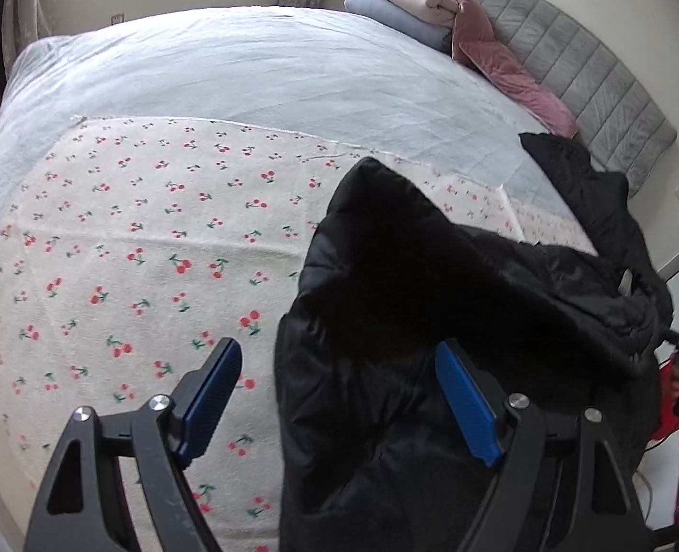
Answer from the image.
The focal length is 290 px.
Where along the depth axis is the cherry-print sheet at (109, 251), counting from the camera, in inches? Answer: 6.0 in.
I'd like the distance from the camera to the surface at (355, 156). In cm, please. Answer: 28.1 cm.
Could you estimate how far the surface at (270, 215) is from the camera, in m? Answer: 0.210 m.
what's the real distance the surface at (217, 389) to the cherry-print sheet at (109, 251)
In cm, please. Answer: 14.3 cm.
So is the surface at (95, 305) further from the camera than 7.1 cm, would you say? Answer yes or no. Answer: Yes.
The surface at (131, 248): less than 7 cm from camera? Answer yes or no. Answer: No.
